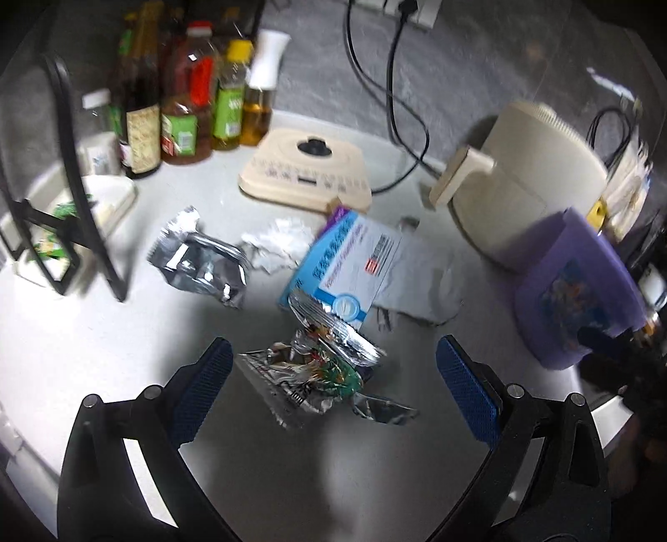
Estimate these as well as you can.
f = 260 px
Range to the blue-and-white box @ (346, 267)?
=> About 205 mm
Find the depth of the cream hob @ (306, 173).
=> About 317 mm
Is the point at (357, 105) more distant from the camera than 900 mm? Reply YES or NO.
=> NO
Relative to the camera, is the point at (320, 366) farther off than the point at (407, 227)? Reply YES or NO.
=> NO
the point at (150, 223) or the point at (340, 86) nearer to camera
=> The point at (150, 223)
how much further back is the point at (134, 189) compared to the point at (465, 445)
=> About 70 mm
